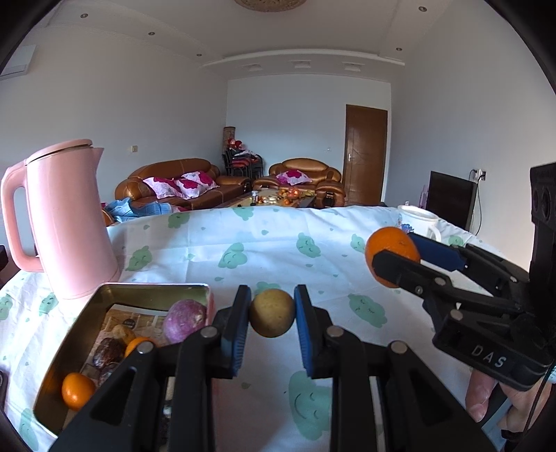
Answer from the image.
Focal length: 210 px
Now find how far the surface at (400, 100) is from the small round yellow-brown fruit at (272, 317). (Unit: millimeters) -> 4327
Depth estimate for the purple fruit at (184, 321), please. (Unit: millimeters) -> 161
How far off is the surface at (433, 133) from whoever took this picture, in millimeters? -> 1901
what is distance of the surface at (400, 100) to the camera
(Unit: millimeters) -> 2722
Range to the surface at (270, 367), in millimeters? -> 173
